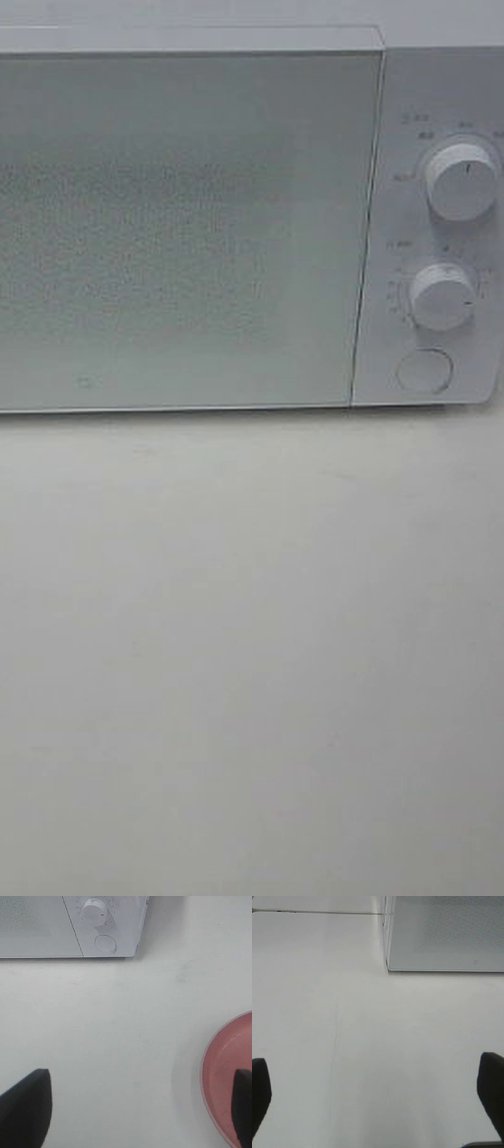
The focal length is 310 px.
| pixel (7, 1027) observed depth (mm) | 487 |
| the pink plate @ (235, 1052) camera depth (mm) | 386 |
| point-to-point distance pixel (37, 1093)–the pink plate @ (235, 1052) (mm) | 328 |
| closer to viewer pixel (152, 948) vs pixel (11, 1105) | pixel (11, 1105) |
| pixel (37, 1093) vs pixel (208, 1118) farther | pixel (208, 1118) |
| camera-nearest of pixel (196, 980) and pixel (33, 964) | pixel (196, 980) |
